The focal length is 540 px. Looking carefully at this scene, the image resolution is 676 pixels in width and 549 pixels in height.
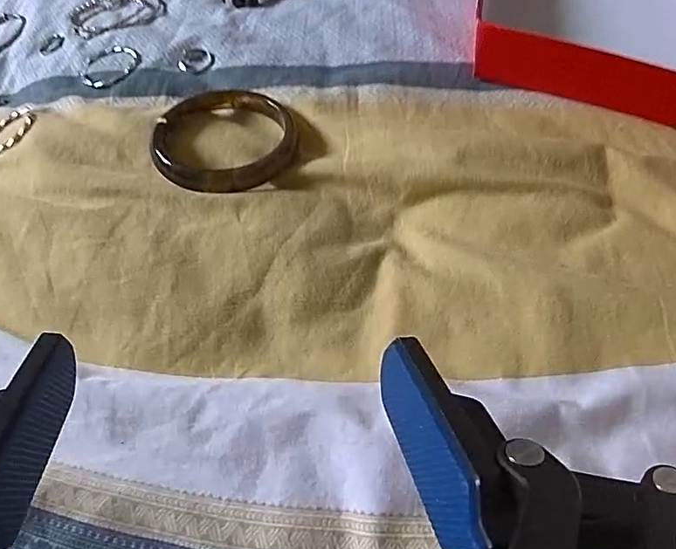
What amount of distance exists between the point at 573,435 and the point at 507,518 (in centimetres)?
11.7

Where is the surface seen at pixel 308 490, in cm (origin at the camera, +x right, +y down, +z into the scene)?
(-0.7, 7.2, 16.8)

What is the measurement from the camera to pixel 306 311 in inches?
8.43

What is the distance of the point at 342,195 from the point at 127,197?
0.102m

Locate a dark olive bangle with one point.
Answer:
(224, 150)

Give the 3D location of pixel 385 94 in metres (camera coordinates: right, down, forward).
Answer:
(0.028, -0.096, 0.281)

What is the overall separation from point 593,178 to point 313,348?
0.155 metres

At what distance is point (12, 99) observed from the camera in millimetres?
305

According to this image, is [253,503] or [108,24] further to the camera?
[108,24]

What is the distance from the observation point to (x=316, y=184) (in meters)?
0.248

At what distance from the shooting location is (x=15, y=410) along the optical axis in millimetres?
77

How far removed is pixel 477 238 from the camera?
225 millimetres

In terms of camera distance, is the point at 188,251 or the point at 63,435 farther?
the point at 188,251

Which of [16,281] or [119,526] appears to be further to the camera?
[16,281]

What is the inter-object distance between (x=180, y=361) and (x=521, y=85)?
0.741 ft

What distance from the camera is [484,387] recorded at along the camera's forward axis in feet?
0.619

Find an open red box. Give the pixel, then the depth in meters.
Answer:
(627, 17), 0.311 meters

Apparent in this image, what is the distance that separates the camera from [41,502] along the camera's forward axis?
0.164 meters

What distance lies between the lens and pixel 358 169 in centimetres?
25.1
